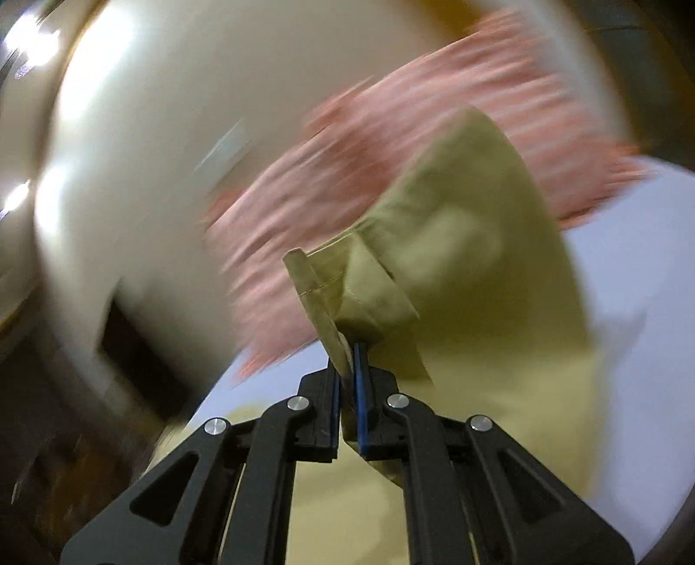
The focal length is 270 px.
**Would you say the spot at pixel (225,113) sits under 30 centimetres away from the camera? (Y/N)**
N.

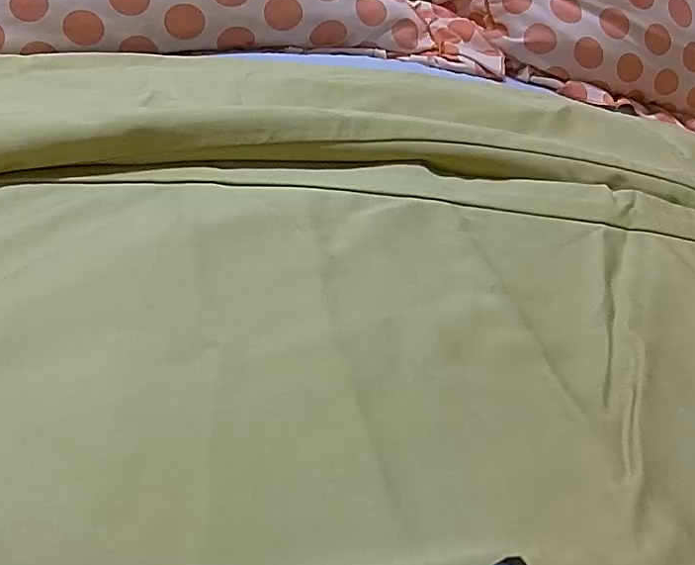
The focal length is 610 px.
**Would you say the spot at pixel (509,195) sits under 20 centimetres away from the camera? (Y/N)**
N.

